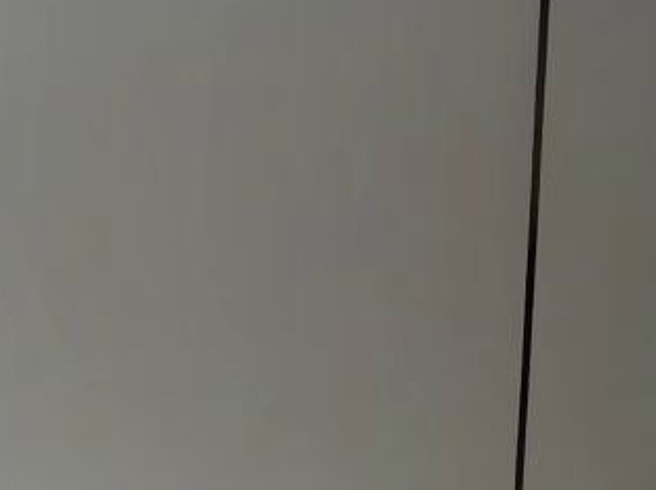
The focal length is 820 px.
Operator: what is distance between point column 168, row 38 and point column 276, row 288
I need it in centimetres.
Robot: 13
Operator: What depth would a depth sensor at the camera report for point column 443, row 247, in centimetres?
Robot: 39
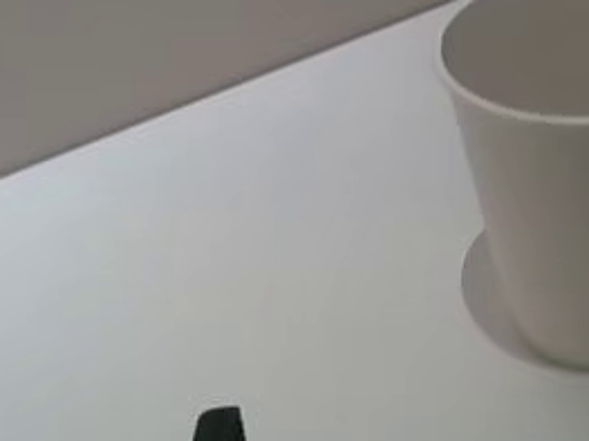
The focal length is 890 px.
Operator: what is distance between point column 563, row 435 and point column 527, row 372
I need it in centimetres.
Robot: 3
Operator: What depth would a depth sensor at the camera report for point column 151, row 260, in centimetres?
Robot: 38
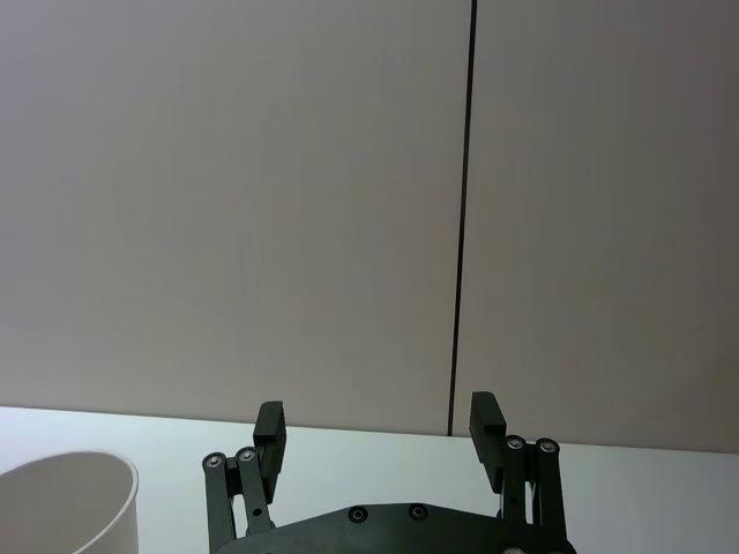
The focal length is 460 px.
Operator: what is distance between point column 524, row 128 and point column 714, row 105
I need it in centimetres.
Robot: 14
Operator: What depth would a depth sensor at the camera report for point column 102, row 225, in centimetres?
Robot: 42
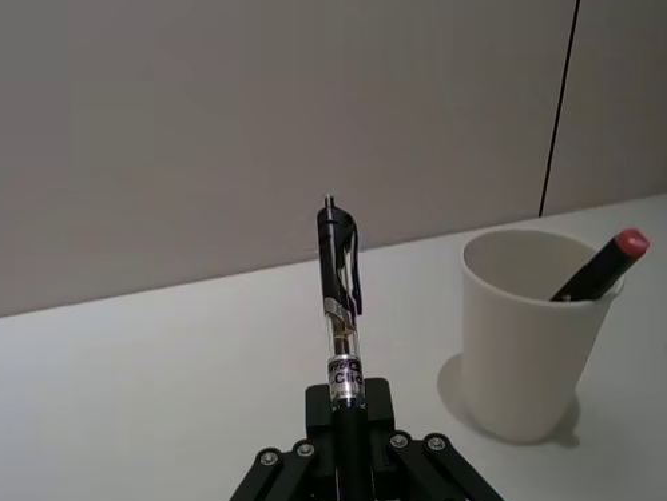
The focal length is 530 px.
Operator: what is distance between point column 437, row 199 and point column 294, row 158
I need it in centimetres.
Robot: 17
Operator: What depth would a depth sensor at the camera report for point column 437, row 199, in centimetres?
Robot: 55
